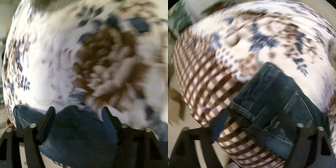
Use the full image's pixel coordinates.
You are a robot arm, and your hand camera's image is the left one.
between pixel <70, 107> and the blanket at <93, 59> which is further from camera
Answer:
The farther one is pixel <70, 107>.
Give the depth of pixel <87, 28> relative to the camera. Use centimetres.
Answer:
Somewhere near 15.4 centimetres.
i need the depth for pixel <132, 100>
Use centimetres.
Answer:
Approximately 13.8 centimetres.
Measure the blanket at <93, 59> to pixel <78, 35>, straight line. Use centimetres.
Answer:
Roughly 6.5 centimetres.
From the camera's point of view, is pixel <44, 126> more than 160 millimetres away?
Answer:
No.
